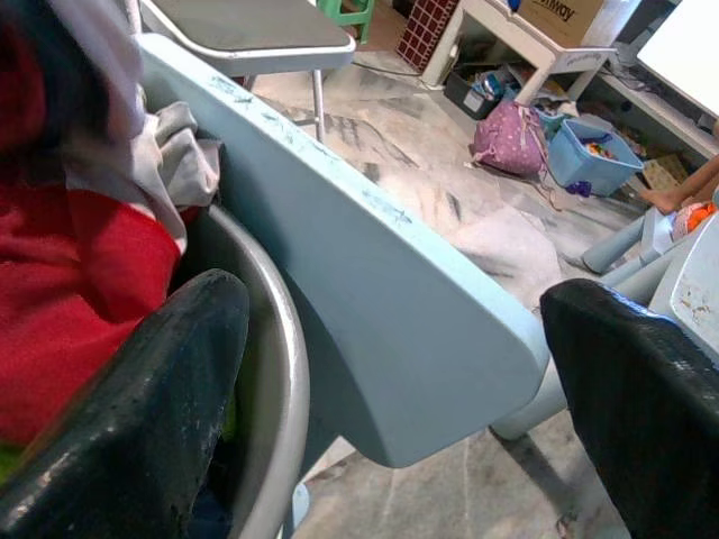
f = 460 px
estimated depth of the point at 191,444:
74 mm
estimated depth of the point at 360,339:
326 mm
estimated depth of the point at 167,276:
256 mm
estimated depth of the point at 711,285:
759 mm
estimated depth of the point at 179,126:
299 mm
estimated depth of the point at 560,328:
96 mm
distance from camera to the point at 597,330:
81 mm
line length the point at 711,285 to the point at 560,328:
864 mm
